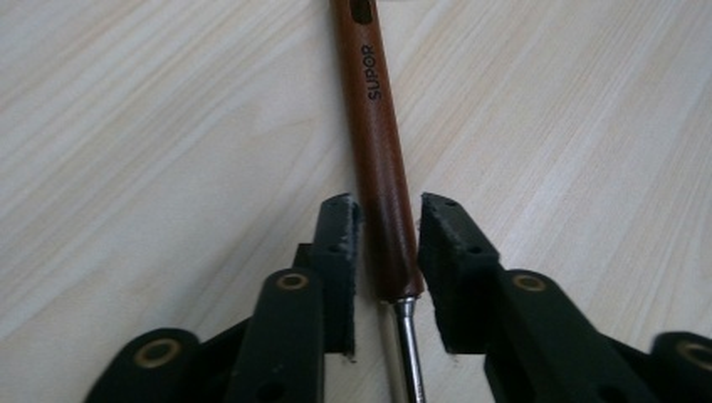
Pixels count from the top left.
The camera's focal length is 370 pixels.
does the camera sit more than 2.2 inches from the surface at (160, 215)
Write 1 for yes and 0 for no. 1
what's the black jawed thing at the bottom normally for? gripping and holding objects
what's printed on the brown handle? SUPOR in dark letters
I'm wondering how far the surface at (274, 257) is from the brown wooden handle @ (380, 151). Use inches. Roughly 2.1 inches.
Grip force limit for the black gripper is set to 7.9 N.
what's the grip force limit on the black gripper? 7.9 N
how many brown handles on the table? one
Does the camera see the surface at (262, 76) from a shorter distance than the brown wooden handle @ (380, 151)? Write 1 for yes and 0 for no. 0
